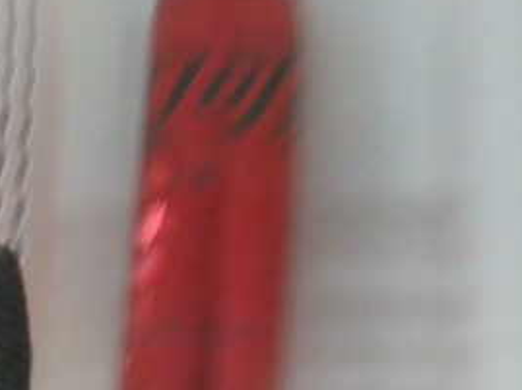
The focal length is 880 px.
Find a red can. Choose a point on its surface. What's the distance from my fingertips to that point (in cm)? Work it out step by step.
Where the fingertips would meet: at (295, 304), depth ≈ 11.9 cm
Red can: at (202, 348), depth ≈ 23.0 cm
Ahead = object depth − fingertip depth = 23.0 − 11.9 = 11.1 cm
Right of the fingertips ≈ -2.0 cm
Down from the fingertips ≈ 4.0 cm
Straight-line distance = √(ahead² + right² + down²) = √(11.1² + (-2.0)² + 4.0²) = 12.0 cm
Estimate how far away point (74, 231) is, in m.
0.321
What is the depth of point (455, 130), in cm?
32.3
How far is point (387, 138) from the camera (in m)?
0.325
